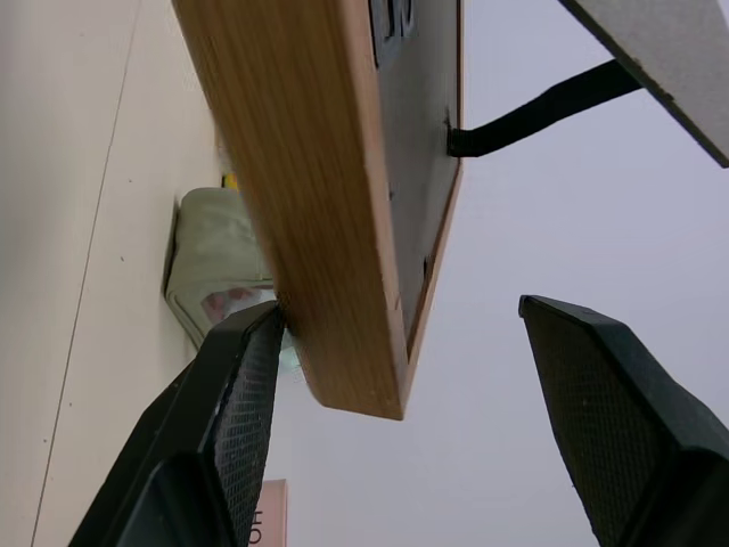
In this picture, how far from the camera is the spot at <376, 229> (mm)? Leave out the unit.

74

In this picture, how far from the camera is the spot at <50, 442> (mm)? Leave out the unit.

182

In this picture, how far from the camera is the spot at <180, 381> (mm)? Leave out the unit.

67

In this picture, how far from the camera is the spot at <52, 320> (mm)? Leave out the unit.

187

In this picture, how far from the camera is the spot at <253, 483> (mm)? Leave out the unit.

73

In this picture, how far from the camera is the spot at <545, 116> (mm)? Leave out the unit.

124

